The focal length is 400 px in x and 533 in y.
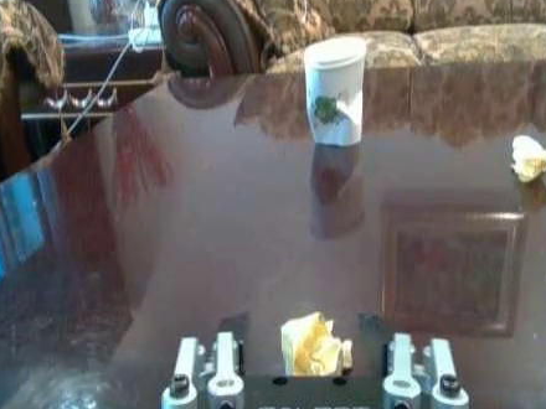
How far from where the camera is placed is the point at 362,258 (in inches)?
10.85

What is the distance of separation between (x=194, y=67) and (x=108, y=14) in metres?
1.034

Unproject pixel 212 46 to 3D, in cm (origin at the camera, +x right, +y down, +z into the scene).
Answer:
(-18.8, -37.4, 126.0)

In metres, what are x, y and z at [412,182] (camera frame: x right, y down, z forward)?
(0.125, -0.015, 0.357)

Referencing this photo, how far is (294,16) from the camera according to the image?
136.4 cm

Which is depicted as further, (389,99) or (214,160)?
(389,99)

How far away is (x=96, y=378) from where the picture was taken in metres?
0.217

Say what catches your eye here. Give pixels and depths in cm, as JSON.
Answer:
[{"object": "small yellowish crumpled scrap", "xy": [312, 343], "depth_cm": 19.8}]

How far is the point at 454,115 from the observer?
49.7 centimetres

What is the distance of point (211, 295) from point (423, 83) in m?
0.503

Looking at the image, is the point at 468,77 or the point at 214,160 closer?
the point at 214,160

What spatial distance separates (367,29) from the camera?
1.620 meters

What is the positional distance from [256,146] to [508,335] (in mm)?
324

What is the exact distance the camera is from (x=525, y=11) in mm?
1493

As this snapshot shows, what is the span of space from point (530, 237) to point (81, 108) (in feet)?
5.121

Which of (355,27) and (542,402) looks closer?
(542,402)

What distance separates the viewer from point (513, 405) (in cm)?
17.6

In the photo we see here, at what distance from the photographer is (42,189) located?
1.456ft
